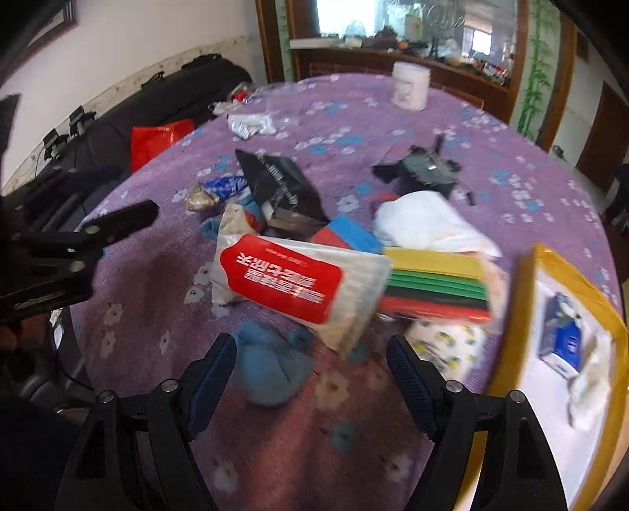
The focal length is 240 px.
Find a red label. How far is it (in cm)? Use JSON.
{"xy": [276, 277], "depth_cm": 15.2}
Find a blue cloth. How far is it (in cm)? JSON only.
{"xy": [274, 366], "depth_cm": 15.8}
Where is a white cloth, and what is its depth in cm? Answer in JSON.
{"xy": [420, 220], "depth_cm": 16.6}
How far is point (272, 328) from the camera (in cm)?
17.6
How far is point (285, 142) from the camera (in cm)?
33.5
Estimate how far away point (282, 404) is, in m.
0.143
